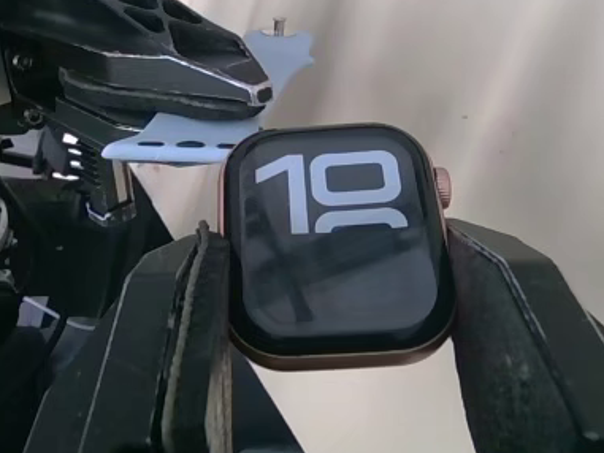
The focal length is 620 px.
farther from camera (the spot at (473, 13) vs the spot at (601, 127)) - The spot at (473, 13)
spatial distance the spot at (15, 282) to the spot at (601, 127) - 30 cm
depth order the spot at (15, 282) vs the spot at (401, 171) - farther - The spot at (15, 282)
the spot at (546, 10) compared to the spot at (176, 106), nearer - The spot at (176, 106)
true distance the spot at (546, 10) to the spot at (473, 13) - 3 cm
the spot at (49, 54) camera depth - 13 cm
